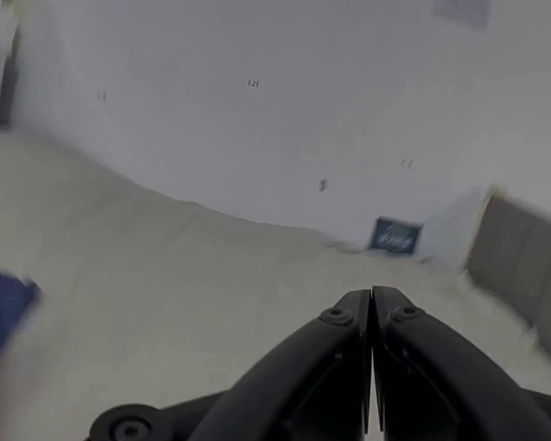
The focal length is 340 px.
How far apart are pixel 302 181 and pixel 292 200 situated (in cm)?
8.0

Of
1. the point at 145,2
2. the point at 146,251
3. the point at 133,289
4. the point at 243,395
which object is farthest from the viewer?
the point at 145,2

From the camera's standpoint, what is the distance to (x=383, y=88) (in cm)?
108.1

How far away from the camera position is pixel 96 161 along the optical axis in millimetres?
1353

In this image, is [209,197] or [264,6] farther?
[209,197]

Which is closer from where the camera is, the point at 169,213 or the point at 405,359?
the point at 405,359

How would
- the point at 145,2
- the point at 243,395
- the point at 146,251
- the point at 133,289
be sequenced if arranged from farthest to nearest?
the point at 145,2, the point at 146,251, the point at 133,289, the point at 243,395

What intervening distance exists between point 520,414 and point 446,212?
1.264 m

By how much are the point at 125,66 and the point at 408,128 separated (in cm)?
114.6

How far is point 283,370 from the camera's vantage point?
7.3 cm

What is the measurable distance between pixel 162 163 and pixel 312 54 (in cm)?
70.2

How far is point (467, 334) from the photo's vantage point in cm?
66.8

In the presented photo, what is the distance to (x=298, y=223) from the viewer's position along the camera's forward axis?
1.260 meters

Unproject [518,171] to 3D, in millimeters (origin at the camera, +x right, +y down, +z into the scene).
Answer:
(926, -157, 1066)

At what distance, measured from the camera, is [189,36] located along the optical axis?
1.155 metres

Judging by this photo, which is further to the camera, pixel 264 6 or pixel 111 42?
pixel 111 42

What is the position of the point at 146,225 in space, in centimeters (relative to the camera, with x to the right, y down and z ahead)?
(-35.7, 2.7, 92.5)

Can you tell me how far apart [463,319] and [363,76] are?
85.3cm

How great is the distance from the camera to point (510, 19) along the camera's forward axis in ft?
2.964

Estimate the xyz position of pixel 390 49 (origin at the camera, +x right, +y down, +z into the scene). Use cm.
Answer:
(38.9, -60.0, 103.7)

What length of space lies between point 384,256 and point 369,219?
15.3cm

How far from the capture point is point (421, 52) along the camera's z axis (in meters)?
1.018

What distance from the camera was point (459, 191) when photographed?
113.1cm
